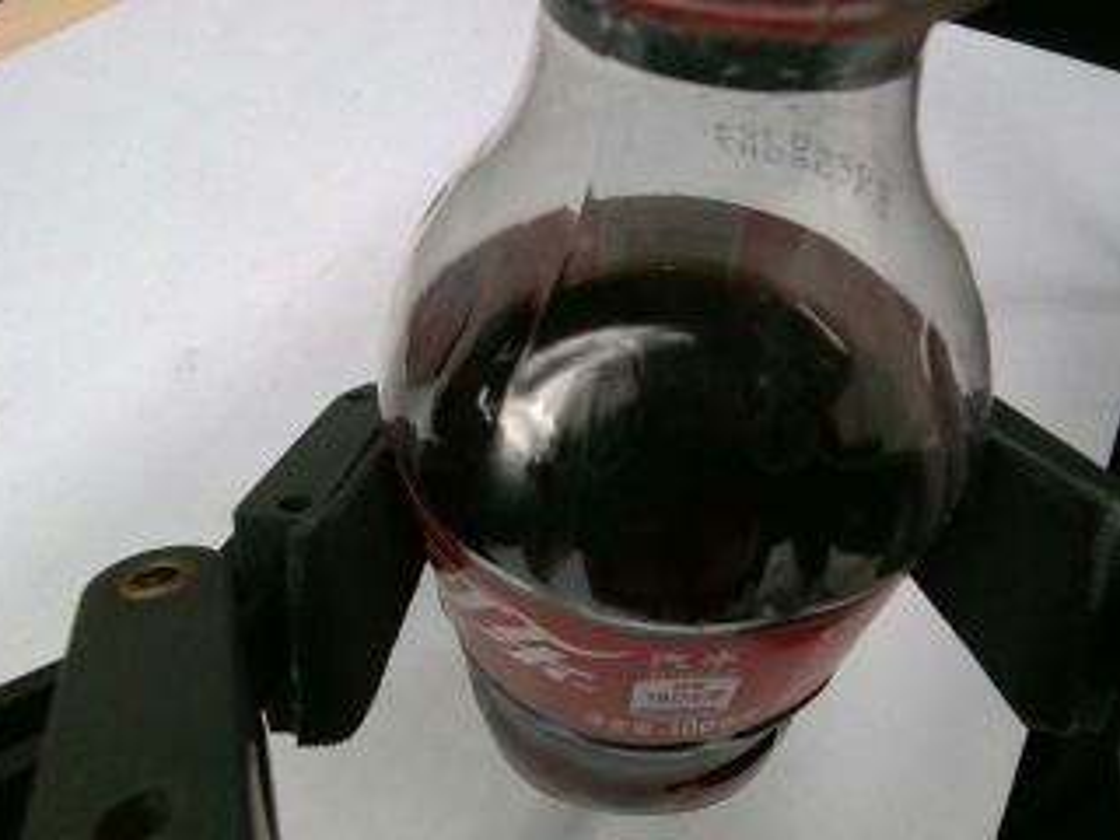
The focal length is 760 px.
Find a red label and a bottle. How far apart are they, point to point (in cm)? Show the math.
Red label: pixel (635, 687), depth ≈ 8.0 cm
Bottle: pixel (684, 397), depth ≈ 6.5 cm
Offset in the image plane ≈ 3.0 cm
Depth offset = 8.0 - 6.5 = 1.5 cm
Total distance = sqrt(offset in the image plane^2 + depth offset^2) = sqrt(3.0^2 + 1.5^2) = 3.4 cm
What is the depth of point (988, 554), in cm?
8.8
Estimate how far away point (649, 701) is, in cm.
8.2
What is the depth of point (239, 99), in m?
0.342
